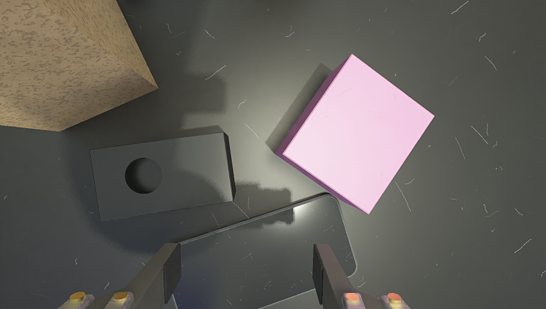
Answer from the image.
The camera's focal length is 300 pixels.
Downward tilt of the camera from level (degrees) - 85 deg
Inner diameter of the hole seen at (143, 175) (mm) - 23 mm
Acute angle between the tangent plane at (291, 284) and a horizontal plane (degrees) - 0 deg
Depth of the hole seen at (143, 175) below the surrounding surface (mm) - 11 mm
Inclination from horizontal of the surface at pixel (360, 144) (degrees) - 0 deg
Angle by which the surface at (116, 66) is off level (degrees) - 90 deg
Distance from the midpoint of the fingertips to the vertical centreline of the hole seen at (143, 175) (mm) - 77 mm
